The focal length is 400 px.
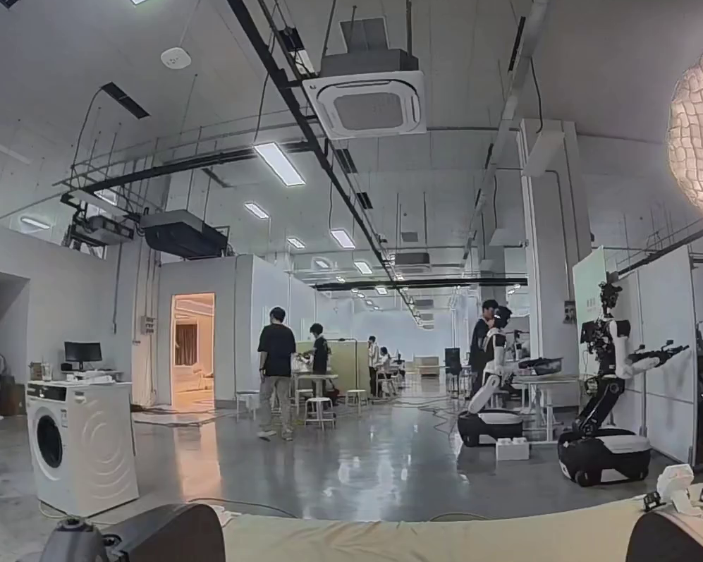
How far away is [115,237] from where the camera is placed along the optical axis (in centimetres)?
685.4

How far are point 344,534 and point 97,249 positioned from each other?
7.960 metres

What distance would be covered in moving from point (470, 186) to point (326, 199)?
289.5 cm

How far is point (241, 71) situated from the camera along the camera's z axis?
5359 millimetres

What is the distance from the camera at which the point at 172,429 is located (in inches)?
207.28

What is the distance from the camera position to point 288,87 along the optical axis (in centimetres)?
361.9

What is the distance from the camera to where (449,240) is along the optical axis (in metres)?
7.933

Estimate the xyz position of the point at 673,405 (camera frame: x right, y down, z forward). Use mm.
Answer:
(2569, 964, 2386)

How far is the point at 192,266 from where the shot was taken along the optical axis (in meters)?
7.671

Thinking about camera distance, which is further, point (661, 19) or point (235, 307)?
point (235, 307)

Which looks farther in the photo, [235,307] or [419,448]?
[235,307]

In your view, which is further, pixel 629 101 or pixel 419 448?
pixel 629 101

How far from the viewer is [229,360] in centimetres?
706.9

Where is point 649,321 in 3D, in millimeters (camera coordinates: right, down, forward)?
(2644, 299, 2878)

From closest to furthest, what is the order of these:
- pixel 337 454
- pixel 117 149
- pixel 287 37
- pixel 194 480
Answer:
pixel 194 480 → pixel 337 454 → pixel 287 37 → pixel 117 149

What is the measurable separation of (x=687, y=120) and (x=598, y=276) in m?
2.890

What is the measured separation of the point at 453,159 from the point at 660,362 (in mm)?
6068

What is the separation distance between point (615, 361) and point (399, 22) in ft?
15.243

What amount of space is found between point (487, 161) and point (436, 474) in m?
5.941

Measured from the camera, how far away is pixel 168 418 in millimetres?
5864

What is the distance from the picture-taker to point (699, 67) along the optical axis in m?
0.955

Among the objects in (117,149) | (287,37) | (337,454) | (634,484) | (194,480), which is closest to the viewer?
(634,484)

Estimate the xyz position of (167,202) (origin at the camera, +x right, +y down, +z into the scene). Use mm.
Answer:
(-3672, -1608, 7461)
